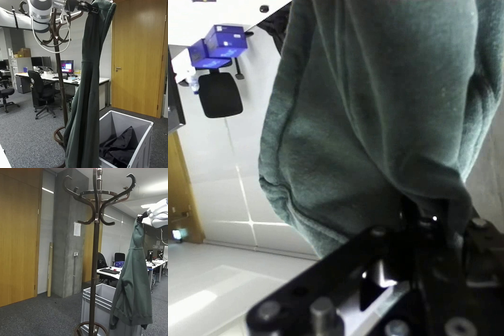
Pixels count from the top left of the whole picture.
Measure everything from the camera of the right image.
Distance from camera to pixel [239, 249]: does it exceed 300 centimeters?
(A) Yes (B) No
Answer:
(A)
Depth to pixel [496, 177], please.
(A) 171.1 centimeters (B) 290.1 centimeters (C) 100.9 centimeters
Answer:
(A)
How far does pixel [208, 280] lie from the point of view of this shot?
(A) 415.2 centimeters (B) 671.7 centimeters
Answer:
(A)
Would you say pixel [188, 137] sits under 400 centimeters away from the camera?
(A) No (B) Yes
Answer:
(A)
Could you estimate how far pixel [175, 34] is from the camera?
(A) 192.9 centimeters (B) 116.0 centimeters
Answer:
(A)
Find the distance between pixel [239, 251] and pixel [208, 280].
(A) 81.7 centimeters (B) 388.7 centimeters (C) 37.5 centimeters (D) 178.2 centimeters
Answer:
(A)
